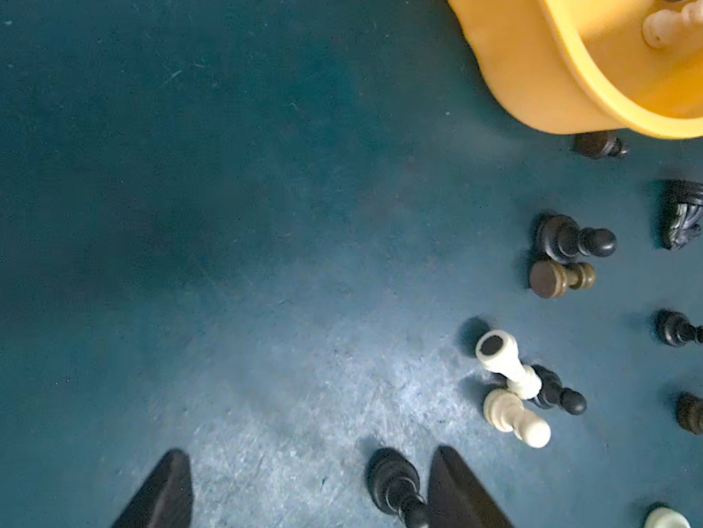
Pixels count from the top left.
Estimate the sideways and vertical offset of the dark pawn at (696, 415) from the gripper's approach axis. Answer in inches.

7.1 to the right; 3.5 down

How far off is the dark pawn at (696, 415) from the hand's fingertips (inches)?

8.8

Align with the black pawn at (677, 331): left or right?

right

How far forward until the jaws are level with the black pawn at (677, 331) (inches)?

4.5

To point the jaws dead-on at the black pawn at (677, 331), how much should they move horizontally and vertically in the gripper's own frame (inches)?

6.8 to the right; 2.3 down

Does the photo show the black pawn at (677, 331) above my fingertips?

yes

